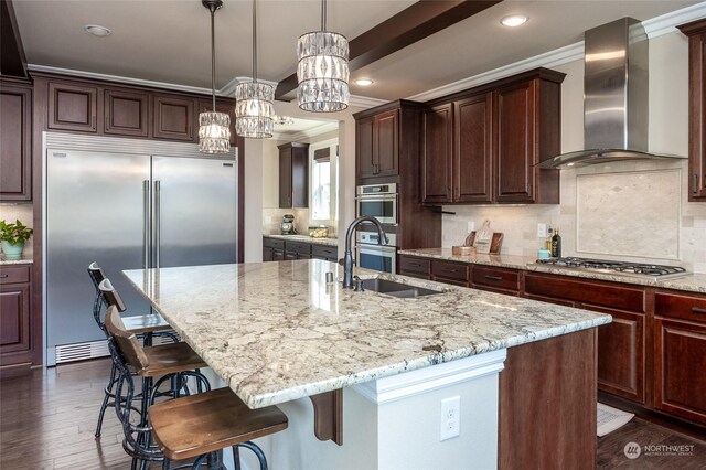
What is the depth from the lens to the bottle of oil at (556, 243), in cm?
375.4
